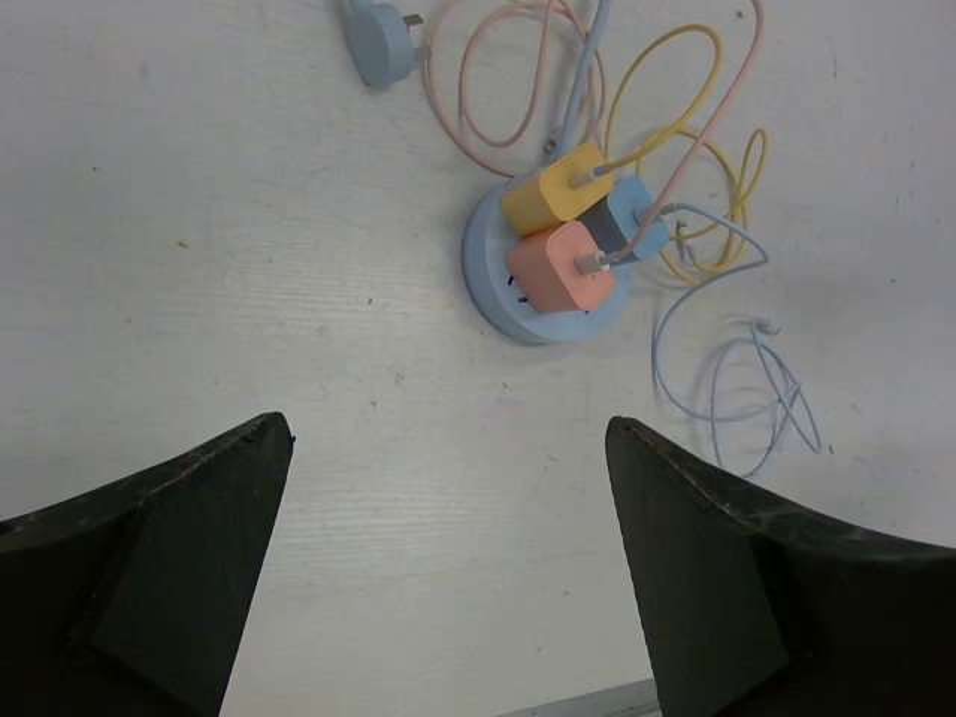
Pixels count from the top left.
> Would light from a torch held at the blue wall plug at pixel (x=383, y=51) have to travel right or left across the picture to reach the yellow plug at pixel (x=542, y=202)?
Right
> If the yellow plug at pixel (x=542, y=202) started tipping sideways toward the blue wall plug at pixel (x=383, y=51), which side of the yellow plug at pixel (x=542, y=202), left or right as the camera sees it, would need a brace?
Left
